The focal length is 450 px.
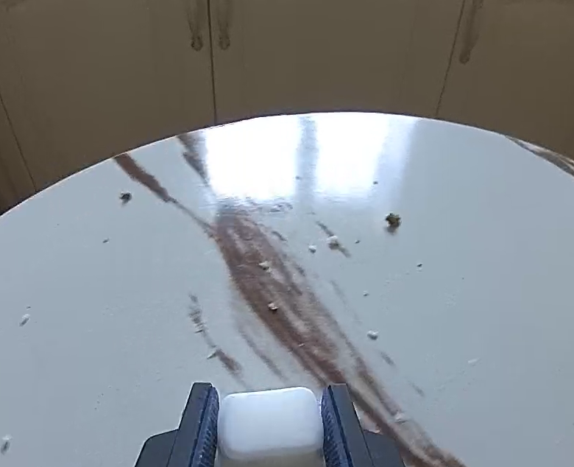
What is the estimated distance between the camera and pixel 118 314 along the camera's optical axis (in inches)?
6.05

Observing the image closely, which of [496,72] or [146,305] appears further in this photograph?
[496,72]

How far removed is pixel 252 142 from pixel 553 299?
0.518 feet

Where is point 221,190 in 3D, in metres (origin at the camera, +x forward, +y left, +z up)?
(0.200, 0.029, 0.019)

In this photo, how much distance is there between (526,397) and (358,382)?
6.3cm

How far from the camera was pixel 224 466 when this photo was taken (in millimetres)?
100

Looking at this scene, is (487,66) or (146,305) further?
(487,66)

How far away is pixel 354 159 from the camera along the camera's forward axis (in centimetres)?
21.8

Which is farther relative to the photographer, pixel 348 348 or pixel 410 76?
pixel 410 76

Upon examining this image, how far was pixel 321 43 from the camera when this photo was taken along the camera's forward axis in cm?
70.8

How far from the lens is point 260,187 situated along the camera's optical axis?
20.2 centimetres

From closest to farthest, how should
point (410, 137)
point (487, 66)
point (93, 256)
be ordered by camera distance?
point (93, 256), point (410, 137), point (487, 66)

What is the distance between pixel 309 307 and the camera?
159 mm

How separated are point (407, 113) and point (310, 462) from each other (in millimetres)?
789

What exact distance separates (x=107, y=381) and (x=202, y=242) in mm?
67

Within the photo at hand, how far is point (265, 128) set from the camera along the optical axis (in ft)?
0.77

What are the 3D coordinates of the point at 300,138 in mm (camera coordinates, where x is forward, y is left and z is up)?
(228, -7, 48)

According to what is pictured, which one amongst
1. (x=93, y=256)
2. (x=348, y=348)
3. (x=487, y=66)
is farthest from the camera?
(x=487, y=66)

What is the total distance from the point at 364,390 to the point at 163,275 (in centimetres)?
8.5

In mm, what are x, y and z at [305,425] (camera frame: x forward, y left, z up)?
(104, -5, -47)

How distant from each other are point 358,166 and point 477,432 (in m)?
0.13

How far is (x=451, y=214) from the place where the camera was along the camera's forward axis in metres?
0.20

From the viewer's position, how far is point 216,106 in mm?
787
